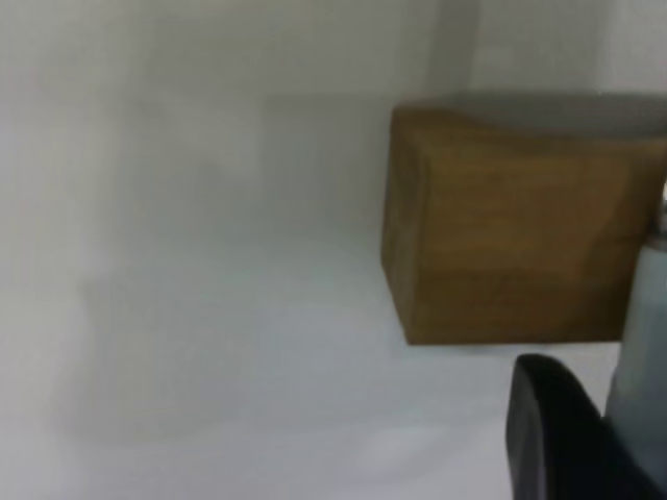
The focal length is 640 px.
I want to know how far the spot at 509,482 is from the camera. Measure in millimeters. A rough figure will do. 168 millimetres
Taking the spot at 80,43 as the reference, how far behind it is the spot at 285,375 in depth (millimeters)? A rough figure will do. 34 millimetres
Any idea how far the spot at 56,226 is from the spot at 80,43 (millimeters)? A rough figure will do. 35 millimetres
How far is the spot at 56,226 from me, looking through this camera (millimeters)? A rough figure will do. 124 millimetres
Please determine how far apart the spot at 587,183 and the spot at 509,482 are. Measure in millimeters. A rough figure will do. 101 millimetres
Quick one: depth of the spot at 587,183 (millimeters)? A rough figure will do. 96 millimetres
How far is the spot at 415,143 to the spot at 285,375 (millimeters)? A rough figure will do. 67 millimetres
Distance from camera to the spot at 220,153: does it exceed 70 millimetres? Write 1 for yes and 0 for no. 1
